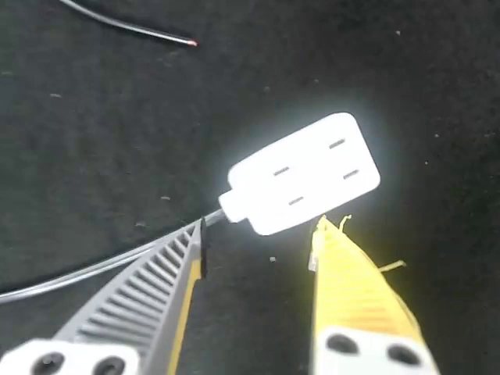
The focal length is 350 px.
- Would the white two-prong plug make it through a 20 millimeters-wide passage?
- no
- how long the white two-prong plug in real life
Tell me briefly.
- 63 millimeters or so.
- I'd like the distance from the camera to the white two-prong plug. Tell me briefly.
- 140 millimeters.
